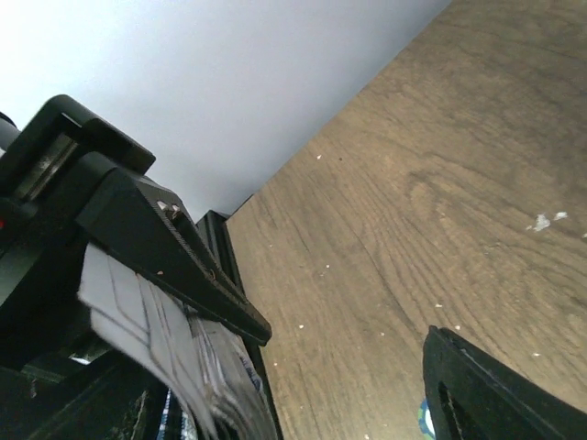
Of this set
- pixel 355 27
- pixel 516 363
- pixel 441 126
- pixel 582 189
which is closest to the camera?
pixel 516 363

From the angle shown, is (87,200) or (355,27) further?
(355,27)

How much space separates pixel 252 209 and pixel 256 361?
10.03 inches

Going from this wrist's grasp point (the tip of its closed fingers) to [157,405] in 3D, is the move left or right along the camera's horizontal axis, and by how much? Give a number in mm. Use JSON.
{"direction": "left", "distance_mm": 34}

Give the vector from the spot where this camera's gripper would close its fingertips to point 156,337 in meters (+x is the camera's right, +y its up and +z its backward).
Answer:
(-0.035, 0.005, 0.007)

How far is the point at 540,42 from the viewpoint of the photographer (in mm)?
389

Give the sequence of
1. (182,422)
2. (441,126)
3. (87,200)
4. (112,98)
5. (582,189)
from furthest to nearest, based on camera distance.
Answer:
(112,98)
(441,126)
(582,189)
(87,200)
(182,422)

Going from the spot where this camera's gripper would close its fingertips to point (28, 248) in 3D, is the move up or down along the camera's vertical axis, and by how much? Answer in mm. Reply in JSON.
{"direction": "up", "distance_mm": 26}

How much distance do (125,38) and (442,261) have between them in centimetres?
49.9

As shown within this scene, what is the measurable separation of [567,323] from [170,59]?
560 millimetres

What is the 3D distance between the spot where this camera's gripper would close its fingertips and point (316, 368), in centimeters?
32.1

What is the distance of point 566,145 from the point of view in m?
0.322

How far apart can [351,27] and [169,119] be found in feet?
1.079

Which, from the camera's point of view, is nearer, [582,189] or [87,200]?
[87,200]

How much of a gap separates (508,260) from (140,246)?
1.024 feet

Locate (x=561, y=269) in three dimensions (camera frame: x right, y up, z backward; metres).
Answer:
(0.215, -0.039, -0.282)

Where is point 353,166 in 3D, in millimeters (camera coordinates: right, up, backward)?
(85, 74, -495)

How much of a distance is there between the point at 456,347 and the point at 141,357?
71 millimetres

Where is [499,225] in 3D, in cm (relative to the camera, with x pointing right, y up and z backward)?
(19.3, -0.6, -32.9)

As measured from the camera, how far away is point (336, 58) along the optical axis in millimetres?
593

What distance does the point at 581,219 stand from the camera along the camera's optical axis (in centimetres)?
28.8

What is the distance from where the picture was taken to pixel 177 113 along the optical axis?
577 millimetres

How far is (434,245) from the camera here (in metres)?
0.364

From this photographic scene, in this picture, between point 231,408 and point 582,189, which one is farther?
point 582,189

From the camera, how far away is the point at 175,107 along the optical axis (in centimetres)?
57.1

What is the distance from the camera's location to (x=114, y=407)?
73mm

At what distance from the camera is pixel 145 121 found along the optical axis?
22.44 inches
